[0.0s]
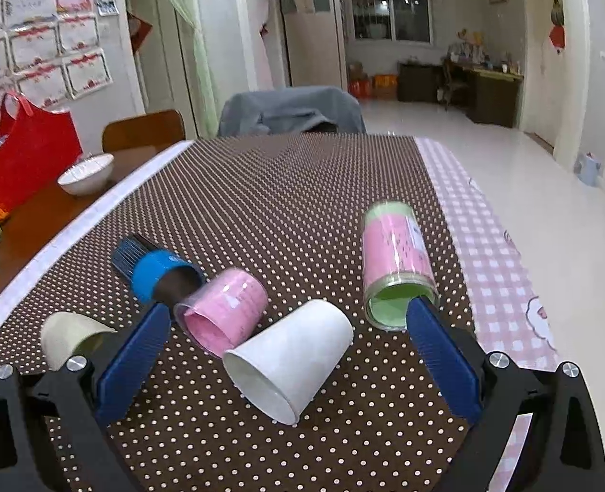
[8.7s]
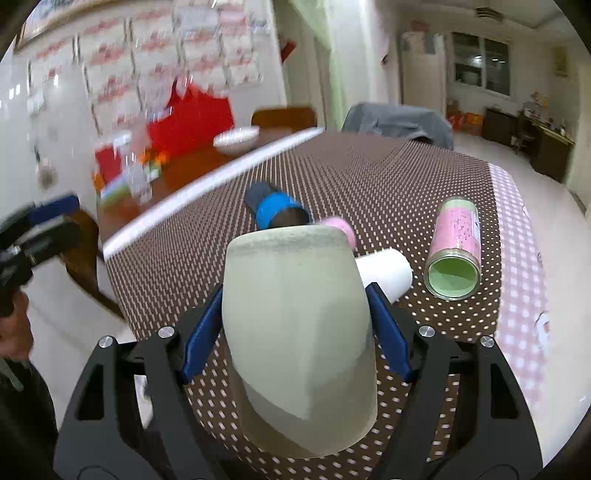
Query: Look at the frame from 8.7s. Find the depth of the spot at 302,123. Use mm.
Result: 1015 millimetres.
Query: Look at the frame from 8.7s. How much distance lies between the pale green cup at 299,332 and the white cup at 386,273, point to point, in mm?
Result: 149 millimetres.
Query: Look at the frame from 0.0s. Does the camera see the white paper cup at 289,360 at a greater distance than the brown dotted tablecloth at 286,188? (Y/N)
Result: N.
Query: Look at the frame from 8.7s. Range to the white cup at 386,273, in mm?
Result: 197 millimetres.
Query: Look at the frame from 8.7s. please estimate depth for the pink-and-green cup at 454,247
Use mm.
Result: 193 millimetres.
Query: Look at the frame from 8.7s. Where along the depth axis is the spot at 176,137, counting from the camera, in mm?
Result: 850 millimetres.
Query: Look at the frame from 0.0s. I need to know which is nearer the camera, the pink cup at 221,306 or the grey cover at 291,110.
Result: The pink cup.
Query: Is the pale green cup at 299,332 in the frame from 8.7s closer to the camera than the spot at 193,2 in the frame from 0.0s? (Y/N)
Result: Y.
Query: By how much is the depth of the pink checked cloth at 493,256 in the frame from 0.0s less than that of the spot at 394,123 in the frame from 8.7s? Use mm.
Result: 531 millimetres.
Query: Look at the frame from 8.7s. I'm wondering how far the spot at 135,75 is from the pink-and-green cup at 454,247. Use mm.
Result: 1308 millimetres.
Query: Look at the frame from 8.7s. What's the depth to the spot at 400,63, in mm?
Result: 2596 millimetres.
